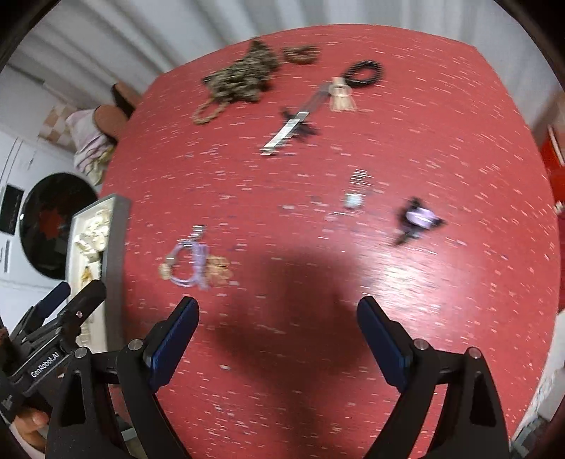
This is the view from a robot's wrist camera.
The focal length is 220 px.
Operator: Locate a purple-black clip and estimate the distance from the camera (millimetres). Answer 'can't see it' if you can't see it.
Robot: column 418, row 217, 130 millimetres
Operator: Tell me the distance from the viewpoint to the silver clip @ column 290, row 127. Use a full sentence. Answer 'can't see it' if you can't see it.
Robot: Seen from the camera, the silver clip @ column 290, row 127 lies at a depth of 201 millimetres.
